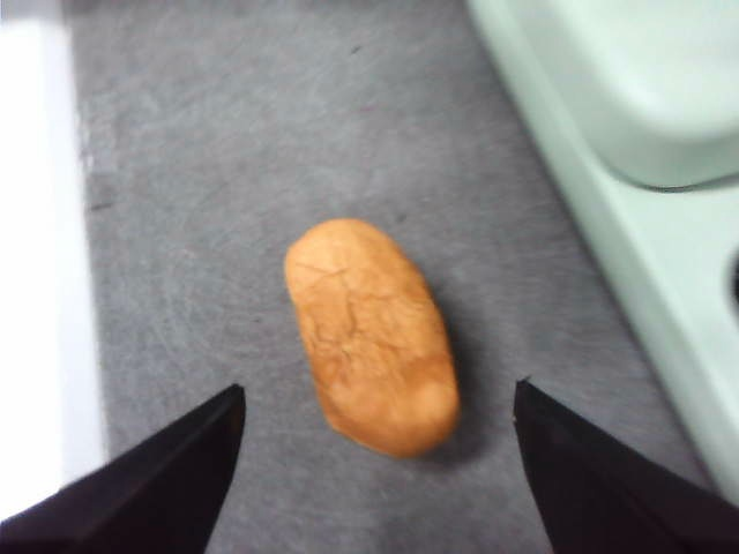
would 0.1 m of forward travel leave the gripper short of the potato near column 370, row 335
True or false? False.
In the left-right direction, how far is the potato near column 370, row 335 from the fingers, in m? 0.004 m to the left.
